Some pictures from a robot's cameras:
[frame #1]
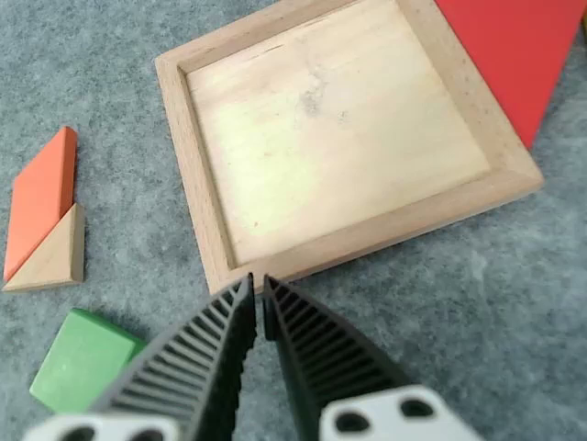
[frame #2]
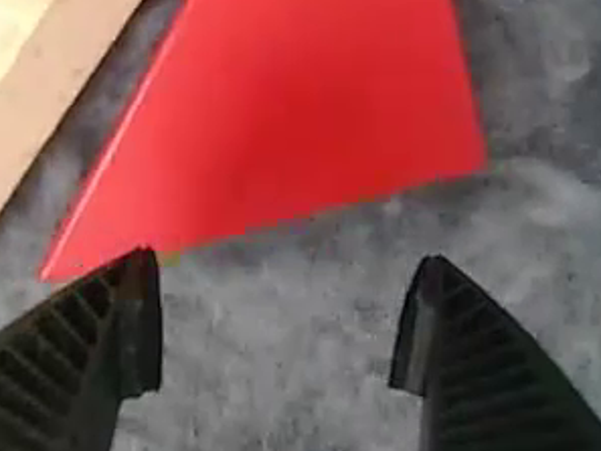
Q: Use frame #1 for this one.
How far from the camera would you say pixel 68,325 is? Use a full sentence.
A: Pixel 68,325 lies at roughly 16.0 centimeters from the camera.
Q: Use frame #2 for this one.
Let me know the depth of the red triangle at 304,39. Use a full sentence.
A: The red triangle at 304,39 has a depth from the camera of 12.9 centimeters.
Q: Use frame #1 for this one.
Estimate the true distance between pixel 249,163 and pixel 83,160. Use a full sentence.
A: The estimated distance from pixel 83,160 to pixel 249,163 is 7.8 centimeters.
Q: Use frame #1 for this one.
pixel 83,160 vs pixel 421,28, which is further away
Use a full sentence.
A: Between pixel 83,160 and pixel 421,28, the more distant from the lens is pixel 83,160.
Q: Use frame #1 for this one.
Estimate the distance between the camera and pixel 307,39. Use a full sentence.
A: The image puts pixel 307,39 at a depth of 17.2 centimeters.
